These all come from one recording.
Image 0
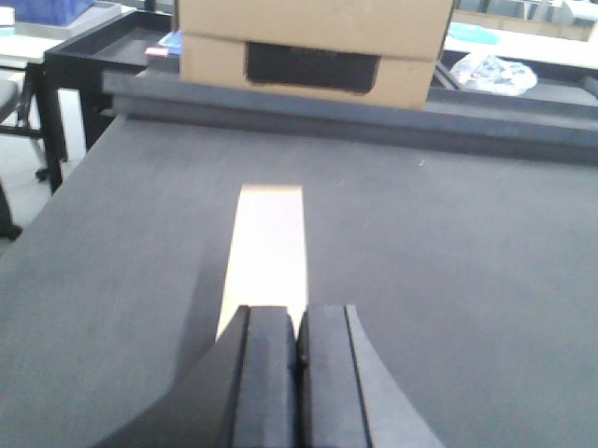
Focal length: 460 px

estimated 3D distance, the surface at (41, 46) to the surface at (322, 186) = 1021 mm
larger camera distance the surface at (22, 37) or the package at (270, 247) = the surface at (22, 37)
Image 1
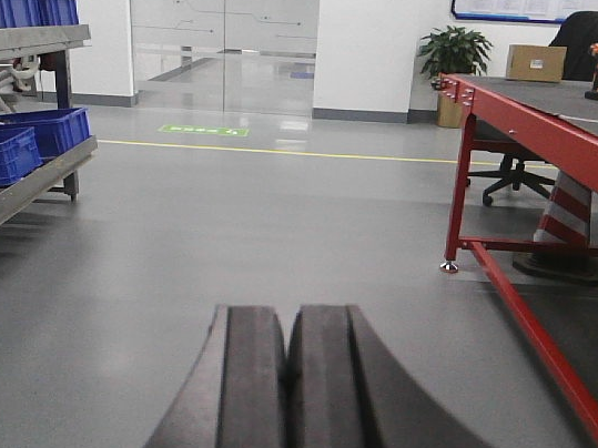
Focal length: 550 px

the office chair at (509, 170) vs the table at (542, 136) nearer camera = the table
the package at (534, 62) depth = 2415 mm
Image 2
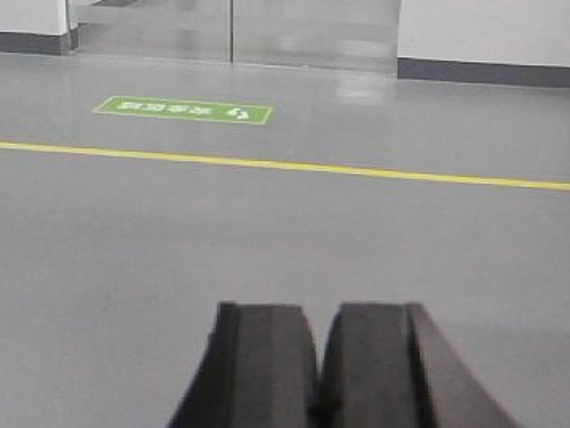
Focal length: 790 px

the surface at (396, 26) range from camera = 4088 mm
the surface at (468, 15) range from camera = 3972 mm
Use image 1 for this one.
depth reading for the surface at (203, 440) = 81 mm
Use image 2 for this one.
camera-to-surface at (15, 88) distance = 3711 mm
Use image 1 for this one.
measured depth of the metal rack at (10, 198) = 1924 mm
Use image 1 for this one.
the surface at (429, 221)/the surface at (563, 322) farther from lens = the surface at (429, 221)
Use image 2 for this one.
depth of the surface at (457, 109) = 3602 mm
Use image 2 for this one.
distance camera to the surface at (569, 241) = 2328 mm
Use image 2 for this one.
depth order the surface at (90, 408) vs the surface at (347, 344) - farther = the surface at (90, 408)
